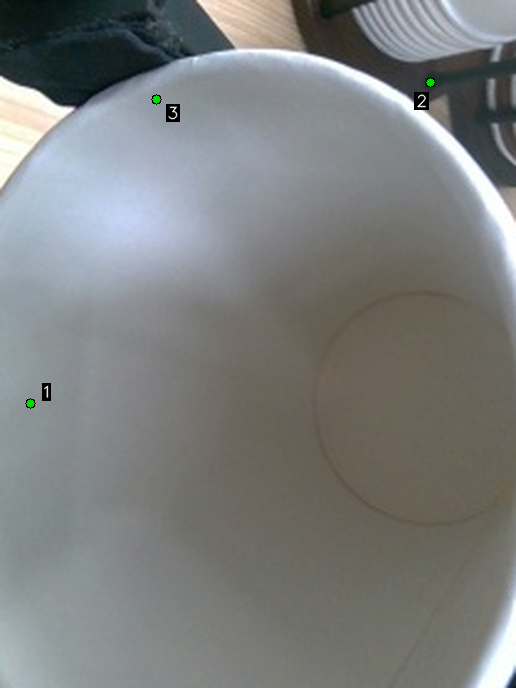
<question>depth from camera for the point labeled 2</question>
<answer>about 239 mm</answer>
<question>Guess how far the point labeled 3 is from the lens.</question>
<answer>about 61 mm</answer>
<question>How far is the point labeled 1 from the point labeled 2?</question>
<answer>about 235 mm</answer>
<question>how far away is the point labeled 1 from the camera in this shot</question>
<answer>about 77 mm</answer>
